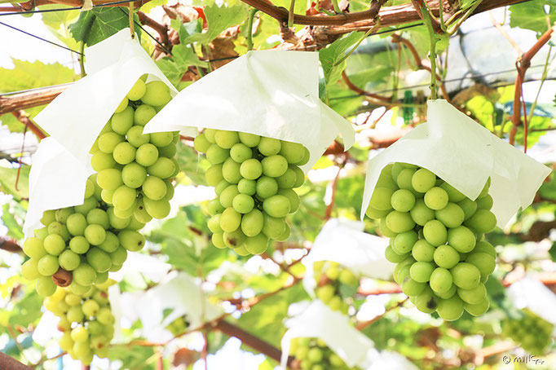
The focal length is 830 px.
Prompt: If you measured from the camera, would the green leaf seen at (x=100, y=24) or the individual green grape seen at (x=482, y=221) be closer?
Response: the individual green grape

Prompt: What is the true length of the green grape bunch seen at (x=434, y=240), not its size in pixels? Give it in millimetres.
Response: ~198 mm

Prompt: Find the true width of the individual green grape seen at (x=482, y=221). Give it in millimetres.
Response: ~27 mm

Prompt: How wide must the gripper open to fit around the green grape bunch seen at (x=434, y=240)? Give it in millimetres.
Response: ~133 mm

